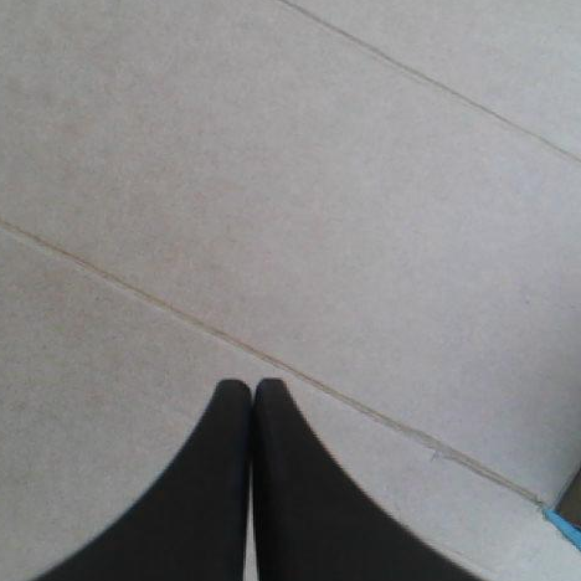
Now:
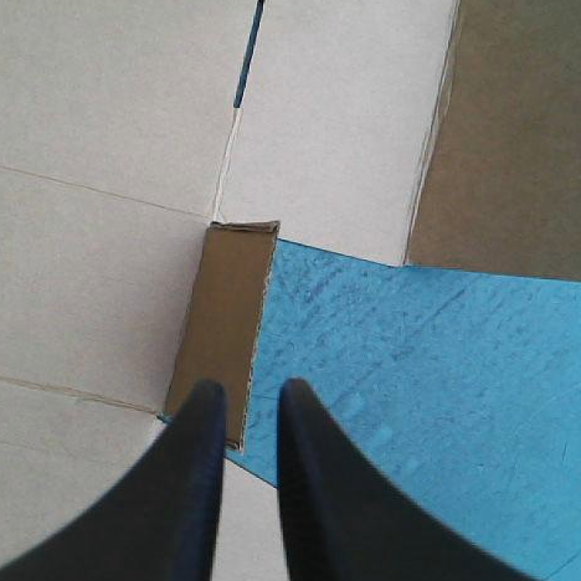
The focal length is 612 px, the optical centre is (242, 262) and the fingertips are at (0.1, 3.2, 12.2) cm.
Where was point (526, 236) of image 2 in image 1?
out of view
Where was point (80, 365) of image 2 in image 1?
[451, 408]
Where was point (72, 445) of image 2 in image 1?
[411, 513]
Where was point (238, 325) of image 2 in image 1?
out of view
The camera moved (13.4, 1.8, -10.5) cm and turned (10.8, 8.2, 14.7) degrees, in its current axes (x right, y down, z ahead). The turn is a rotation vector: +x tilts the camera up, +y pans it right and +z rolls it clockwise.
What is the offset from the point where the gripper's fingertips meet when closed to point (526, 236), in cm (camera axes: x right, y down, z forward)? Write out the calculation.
In image 1: out of view, so can't triangulate
Depth: about 29.1 cm
Right of the camera = (x - centre x) * depth / focal length = (526 - 242) * 29.1 / 612 = 13.5 cm
Down from the camera = (y - centre y) * depth / focal length = (236 - 262) * 29.1 / 612 = -1.2 cm
Offset = (right, down, depth) - fingertips = (13.5, -1.2, 29.1) - (0.1, 3.2, 12.2) = (13.4, -4.4, 16.9) cm
Between the fingers? no
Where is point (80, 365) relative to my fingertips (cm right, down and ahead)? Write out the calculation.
In image 1: (451, 408)
Lens distortion: small
Corrected for the turn = (451, 408) rotated by (-10.8, -8.2, -14.7) degrees = (411, 478)
Disparity in x = 411 - 80 = 331 px
Pixels from centre = 411 - 242 = 169 px
Depth = (focal length * move right - pixels from centre * move ahead) / disparity = (612 * 13.4 - 169 * (-10.5)) / 331 = (8200.8 - (-1774.5)) / 331 = 9975.3 / 331 = 30.1 cm
Right of the camera = (x - centre x) * depth / focal length = (80 - 242) * 30.1 / 612 = -8.0 cm
Down from the camera = (y - centre y) * depth / focal length = (365 - 262) * 30.1 / 612 = 5.1 cm
Offset = (right, down, depth) - fingertips = (-8.0, 5.1, 30.1) - (0.1, 3.2, 12.2) = (-8.1, 1.9, 17.9) cm
Between the fingers? no
